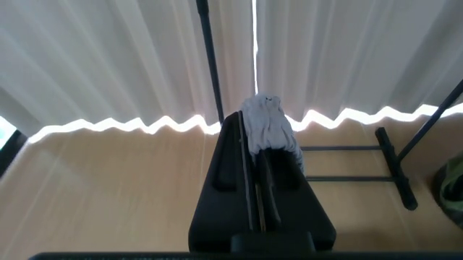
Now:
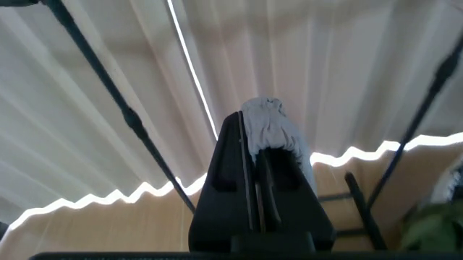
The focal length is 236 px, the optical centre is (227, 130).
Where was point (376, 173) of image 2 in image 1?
[409, 132]
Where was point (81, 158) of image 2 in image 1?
[110, 71]
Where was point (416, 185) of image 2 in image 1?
[450, 148]
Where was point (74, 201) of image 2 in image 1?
[94, 123]
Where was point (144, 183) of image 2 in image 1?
[165, 116]
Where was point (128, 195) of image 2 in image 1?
[148, 125]
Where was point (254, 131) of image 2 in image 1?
moved
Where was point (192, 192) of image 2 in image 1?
[213, 132]
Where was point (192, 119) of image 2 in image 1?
[235, 39]
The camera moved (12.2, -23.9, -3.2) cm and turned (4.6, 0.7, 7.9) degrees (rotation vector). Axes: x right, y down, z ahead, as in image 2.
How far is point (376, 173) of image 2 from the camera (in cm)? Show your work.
In image 1: (409, 132)
Lens distortion: small
With the camera's turn undone = (409, 132) rotated by (-4.6, -0.7, -7.9) degrees = (404, 126)
Disparity in y = 126 - 173 = -47 px
Pixels from centre = 126 - 130 = -4 px
Depth = (focal length · move down - pixels from centre · move ahead) / disparity = (236 · (-23.9) - (-4) · (-3.2)) / (-47) = (-5640.4 - 12.8) / (-47) = -5653.2 / (-47) = 120.3 cm
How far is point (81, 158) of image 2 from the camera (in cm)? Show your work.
In image 1: (110, 71)
Lens distortion: small
With the camera's turn undone = (110, 71) rotated by (-4.6, -0.7, -7.9) degrees = (102, 107)
Disparity in y = 107 - 158 = -51 px
Pixels from centre = 107 - 130 = -23 px
Depth = (focal length · move down - pixels from centre · move ahead) / disparity = (236 · (-23.9) - (-23) · (-3.2)) / (-51) = (-5640.4 - 73.6) / (-51) = -5714 / (-51) = 112.0 cm
